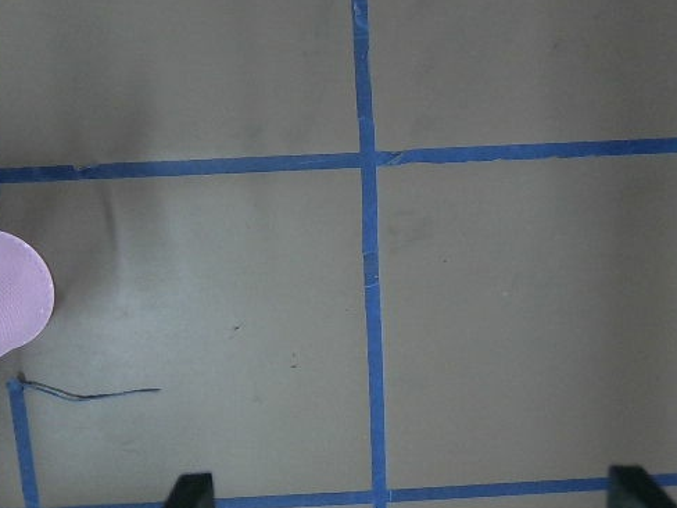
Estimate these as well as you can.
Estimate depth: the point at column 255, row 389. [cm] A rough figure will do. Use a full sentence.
Seen from the camera, the point at column 255, row 389 lies at a depth of 45 cm.
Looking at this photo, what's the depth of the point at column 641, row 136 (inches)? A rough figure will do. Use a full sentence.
The camera is separated from the point at column 641, row 136 by 16 in.
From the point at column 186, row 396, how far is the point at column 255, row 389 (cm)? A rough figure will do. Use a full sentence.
A straight line from the point at column 186, row 396 to the point at column 255, row 389 would be 5 cm long.
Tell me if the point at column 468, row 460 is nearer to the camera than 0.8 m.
Yes
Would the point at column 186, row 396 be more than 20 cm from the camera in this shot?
Yes
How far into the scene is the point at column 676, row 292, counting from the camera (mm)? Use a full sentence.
In this image, the depth of the point at column 676, row 292 is roughly 435 mm.
